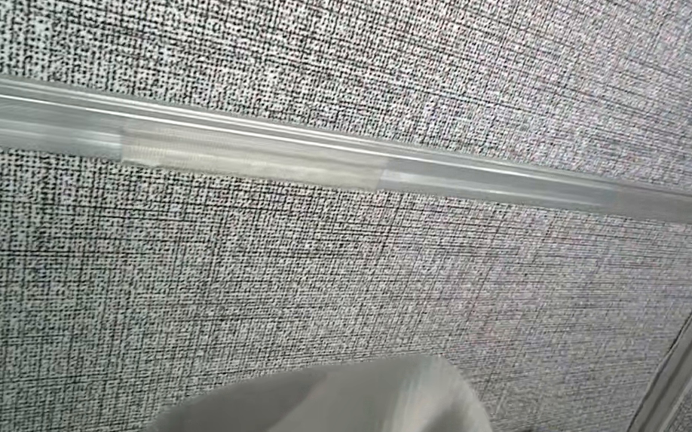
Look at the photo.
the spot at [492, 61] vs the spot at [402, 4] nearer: spot at [402, 4]
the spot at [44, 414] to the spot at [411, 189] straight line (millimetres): 364
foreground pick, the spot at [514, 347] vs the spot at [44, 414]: spot at [44, 414]
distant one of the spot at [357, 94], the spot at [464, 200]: spot at [464, 200]
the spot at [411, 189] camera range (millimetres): 481
